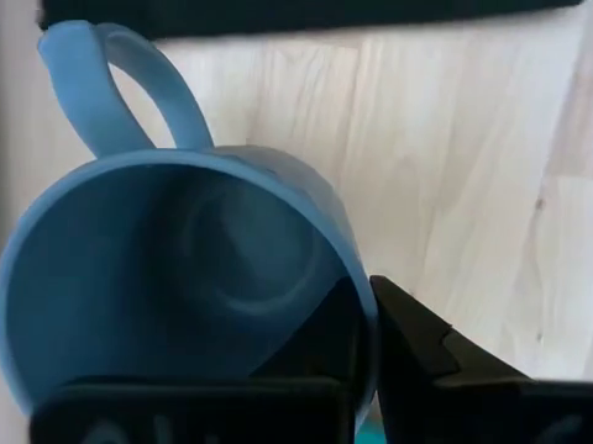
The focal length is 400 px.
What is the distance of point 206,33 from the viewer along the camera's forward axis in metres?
0.173

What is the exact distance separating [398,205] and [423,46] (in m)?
0.071

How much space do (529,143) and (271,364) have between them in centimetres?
17.1

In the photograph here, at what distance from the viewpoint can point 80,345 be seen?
0.100m

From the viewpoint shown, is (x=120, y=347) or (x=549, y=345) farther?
(x=549, y=345)

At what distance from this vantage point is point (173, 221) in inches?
5.40

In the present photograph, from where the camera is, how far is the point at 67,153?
0.188 meters

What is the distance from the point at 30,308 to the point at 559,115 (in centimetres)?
20.7

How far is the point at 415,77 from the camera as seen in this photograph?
17.5 cm

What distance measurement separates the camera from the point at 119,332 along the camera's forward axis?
4.49 inches

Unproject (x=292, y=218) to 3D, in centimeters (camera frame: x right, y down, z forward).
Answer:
(-0.1, -0.1, 14.1)

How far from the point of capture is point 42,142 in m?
0.187

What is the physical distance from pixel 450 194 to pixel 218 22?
0.421 feet

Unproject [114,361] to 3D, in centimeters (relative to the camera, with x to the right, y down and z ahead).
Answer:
(-4.9, 3.8, 10.8)

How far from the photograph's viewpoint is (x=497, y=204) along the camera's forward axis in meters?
0.184

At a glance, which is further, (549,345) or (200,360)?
(549,345)

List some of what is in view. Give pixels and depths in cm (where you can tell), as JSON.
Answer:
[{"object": "handle", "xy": [121, 73]}, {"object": "blue-grey mug", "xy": [171, 259], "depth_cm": 14.0}]

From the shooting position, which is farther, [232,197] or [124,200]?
[232,197]
